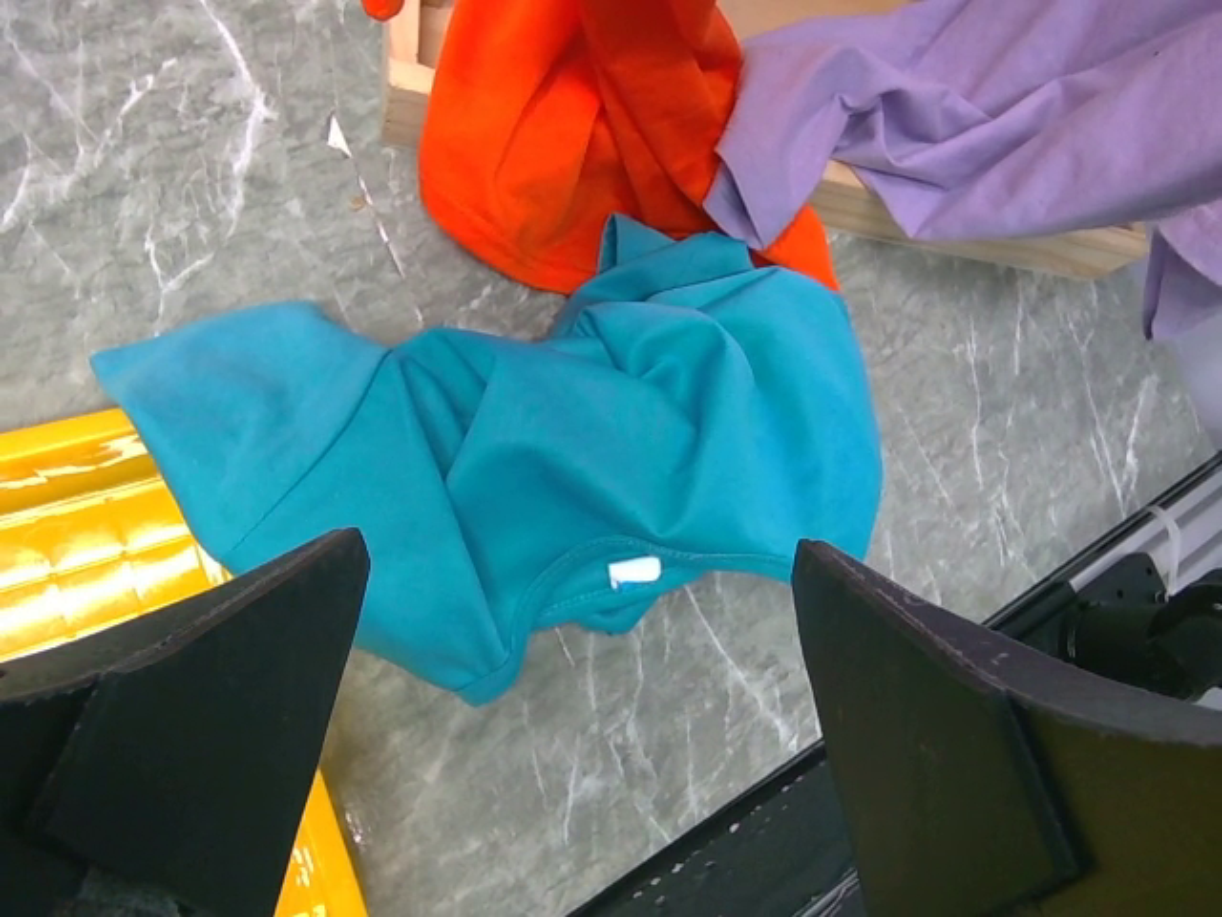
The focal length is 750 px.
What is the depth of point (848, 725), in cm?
11.4
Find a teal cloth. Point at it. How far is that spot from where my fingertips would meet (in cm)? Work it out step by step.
Where the fingertips would meet: pixel (578, 552), depth ≈ 14.9 cm
Teal cloth: pixel (684, 425), depth ≈ 35.4 cm
Ahead = object depth - fingertip depth = 35.4 - 14.9 = 20.5 cm
Right of the fingertips ≈ 4.2 cm
Down from the fingertips ≈ -3.6 cm
Distance = sqrt(ahead^2 + right^2 + down^2) = sqrt(20.5^2 + 4.2^2 + (-3.6)^2) = 21.2 cm
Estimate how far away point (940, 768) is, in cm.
8.3
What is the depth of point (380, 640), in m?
0.308
